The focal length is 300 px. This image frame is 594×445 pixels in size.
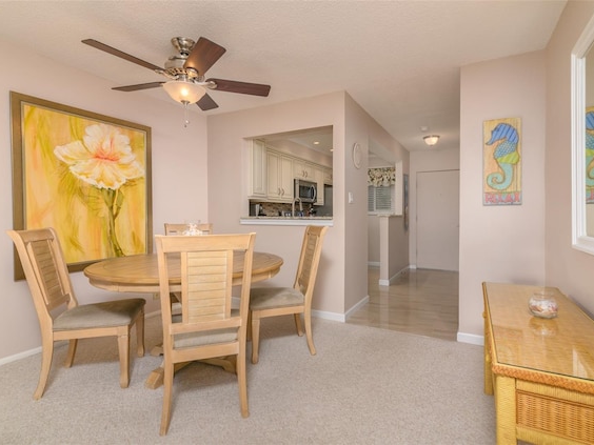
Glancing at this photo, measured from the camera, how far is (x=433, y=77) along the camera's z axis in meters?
2.79

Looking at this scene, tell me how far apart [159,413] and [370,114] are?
3.71 meters

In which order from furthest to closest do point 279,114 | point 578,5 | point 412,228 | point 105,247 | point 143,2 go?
point 412,228
point 279,114
point 105,247
point 143,2
point 578,5

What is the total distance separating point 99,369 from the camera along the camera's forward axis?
221 cm

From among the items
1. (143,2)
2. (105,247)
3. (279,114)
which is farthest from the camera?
(279,114)

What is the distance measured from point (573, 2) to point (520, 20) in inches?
12.5

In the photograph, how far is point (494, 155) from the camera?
240 centimetres

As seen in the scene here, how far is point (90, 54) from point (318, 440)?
10.3 feet

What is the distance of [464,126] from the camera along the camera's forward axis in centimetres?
254

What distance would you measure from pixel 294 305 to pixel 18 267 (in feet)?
7.06

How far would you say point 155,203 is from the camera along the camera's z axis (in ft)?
11.4

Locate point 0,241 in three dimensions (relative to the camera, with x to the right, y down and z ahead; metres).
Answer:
(-2.21, 0.14, 2.33)

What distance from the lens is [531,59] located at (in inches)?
90.9

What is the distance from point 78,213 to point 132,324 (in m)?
1.39

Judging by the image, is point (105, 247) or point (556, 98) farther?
point (105, 247)

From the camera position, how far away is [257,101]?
348 centimetres

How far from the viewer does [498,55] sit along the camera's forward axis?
2.38 m

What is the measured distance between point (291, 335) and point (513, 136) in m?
2.50

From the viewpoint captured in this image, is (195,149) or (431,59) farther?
(195,149)

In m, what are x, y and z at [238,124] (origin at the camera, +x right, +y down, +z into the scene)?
(-0.72, -1.22, 3.80)

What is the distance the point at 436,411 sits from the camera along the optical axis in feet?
5.50

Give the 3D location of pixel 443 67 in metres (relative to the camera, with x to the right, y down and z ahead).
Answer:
(1.28, -1.35, 2.60)
